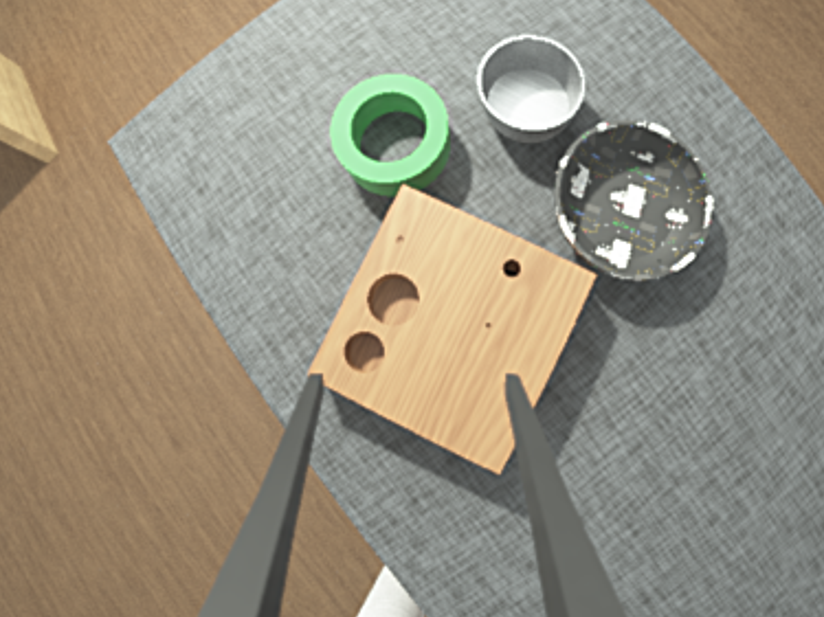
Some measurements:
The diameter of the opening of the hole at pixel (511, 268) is 0.017 meters.
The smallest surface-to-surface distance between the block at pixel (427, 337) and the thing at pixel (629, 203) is 0.009 meters.
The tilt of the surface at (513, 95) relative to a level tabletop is 0°.
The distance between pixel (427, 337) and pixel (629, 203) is 0.244 meters.
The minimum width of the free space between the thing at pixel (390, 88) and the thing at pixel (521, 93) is 0.036 meters.
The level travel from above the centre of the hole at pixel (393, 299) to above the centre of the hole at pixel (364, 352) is 0.054 meters.
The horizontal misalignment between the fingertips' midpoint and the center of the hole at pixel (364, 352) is 0.088 meters.
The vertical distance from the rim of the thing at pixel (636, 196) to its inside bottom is 0.044 meters.
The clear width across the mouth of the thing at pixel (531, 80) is 0.099 meters.
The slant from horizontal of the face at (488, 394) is 0°.
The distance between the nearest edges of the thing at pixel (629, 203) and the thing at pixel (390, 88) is 0.110 meters.
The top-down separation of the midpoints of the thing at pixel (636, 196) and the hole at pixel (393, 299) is 0.244 meters.
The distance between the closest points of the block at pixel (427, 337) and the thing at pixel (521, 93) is 0.095 meters.
